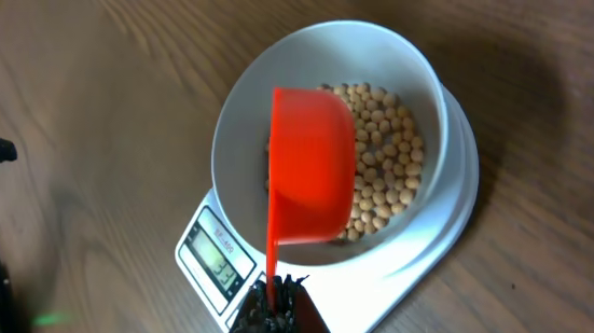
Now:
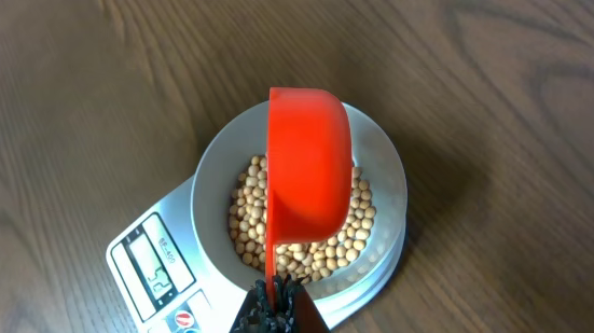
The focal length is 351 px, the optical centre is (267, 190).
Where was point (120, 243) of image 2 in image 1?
[184, 243]
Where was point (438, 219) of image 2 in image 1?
[522, 126]
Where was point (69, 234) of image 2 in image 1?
[146, 246]
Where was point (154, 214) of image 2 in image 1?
[205, 208]
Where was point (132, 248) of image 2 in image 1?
[194, 246]
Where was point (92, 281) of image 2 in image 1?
[172, 285]
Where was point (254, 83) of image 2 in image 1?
[269, 43]
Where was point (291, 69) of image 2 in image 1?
[305, 17]
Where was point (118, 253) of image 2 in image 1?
[184, 254]
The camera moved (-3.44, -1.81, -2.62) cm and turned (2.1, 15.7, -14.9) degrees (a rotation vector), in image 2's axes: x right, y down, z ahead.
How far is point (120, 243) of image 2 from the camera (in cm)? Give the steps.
Same point in image 1: (184, 243)
Lens distortion: small
Corrected for the turn = (184, 243) rotated by (-2.1, -15.7, 14.9) degrees = (58, 224)
Parallax in x = 58 - 120 = -62 px
Pixels from centre = 58 - 267 = -209 px
Depth = (focal length * move right - pixels from centre * move ahead) / parallax = (351 * (-3.44) - (-209) * (-2.62)) / (-62) = (-1207.44 - 547.58) / (-62) = -1755.02 / (-62) = 28.3 cm
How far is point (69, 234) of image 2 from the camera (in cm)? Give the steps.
Same point in image 1: (146, 246)
Lens distortion: small
Corrected for the turn = (146, 246) rotated by (-2.1, -15.7, 14.9) degrees = (9, 217)
Parallax in x = 9 - 69 = -60 px
Pixels from centre = 9 - 267 = -258 px
Depth = (focal length * move right - pixels from centre * move ahead) / parallax = (351 * (-3.44) - (-258) * (-2.62)) / (-60) = (-1207.44 - 675.96) / (-60) = -1883.4 / (-60) = 31.4 cm
